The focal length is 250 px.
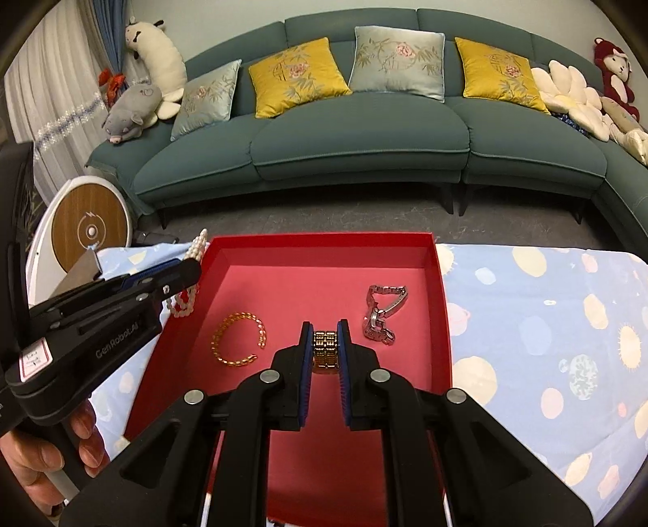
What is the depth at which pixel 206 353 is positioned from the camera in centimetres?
22.2

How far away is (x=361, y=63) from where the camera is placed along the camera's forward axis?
2.691 feet

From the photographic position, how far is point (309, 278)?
266mm

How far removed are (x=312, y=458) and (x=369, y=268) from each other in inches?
7.48

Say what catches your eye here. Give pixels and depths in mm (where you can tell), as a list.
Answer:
- gold watch (325, 351): 112 mm
- red tray (320, 239): 246 mm
- silver watch (381, 310): 216 mm
- long green sofa (357, 133): 657 mm
- gold bangle (238, 339)

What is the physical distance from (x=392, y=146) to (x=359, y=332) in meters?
0.606

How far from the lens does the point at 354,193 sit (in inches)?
41.29

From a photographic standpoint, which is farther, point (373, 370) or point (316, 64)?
point (316, 64)

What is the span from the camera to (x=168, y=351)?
0.193 m

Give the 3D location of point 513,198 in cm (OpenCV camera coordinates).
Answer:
(85.2, -29.1, 85.5)

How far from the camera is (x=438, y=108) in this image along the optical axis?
25.88 inches

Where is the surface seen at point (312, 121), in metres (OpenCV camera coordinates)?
(-0.040, -0.465, 0.726)

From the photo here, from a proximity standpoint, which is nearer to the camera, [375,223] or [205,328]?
[205,328]

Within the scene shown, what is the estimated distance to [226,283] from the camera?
28.2 centimetres

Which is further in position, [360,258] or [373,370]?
[360,258]

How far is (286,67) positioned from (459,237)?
1.009 meters

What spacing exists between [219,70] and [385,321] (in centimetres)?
141.8

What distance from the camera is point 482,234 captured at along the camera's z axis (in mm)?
762
